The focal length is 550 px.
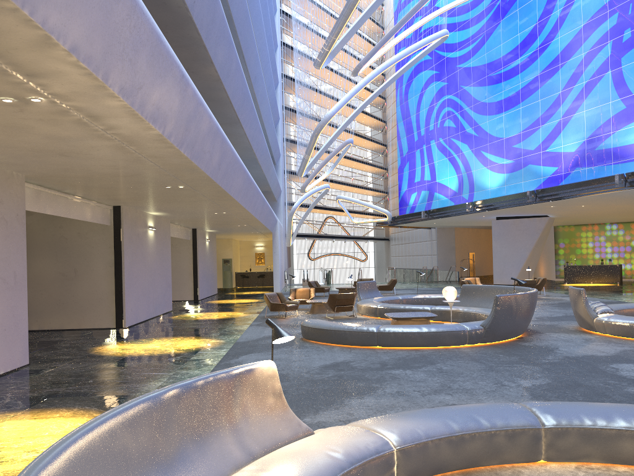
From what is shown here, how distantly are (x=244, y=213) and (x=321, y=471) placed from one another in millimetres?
16020

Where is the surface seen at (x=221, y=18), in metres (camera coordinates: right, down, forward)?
(-1.90, -4.74, 10.95)

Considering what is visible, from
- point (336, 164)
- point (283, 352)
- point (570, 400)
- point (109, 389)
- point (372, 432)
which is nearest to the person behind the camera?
point (372, 432)

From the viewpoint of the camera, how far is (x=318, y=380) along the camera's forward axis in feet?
26.2

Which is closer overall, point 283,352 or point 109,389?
point 109,389

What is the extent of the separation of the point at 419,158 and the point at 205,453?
36698 mm

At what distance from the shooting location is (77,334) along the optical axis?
14174 millimetres

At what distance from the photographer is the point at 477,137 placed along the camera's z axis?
31951mm

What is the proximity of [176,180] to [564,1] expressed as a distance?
2260 cm

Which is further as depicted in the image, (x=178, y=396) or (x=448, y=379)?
(x=448, y=379)

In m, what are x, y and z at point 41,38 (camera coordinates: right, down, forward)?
(-2.05, -1.62, 4.07)

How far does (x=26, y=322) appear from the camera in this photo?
9.92 metres

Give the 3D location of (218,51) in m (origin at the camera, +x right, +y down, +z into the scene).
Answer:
(-2.08, -4.35, 11.63)

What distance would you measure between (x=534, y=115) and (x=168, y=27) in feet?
69.8

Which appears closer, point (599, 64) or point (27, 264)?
point (27, 264)

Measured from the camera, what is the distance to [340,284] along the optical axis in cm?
3901

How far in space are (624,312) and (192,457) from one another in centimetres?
1338

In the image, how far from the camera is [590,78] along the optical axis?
2401cm

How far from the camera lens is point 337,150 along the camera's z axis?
29.6 metres

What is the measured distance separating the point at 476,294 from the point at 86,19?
12.3 metres

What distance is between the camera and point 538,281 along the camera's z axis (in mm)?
24038

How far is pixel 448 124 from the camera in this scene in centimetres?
3480

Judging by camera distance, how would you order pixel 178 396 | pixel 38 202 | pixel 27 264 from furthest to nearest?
pixel 27 264 → pixel 38 202 → pixel 178 396
